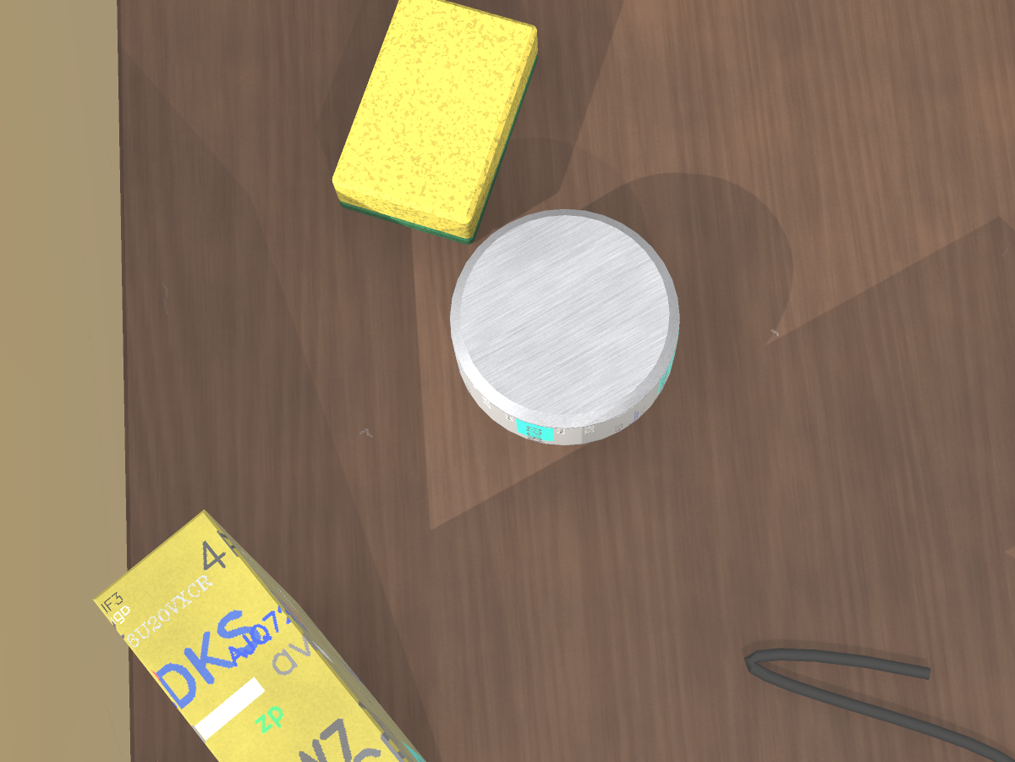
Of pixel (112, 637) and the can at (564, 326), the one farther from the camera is pixel (112, 637).
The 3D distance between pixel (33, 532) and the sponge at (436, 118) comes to 367 millimeters.
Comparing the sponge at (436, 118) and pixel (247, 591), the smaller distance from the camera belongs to pixel (247, 591).
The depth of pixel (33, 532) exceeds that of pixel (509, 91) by 234 millimeters.
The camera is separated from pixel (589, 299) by 662 millimeters.
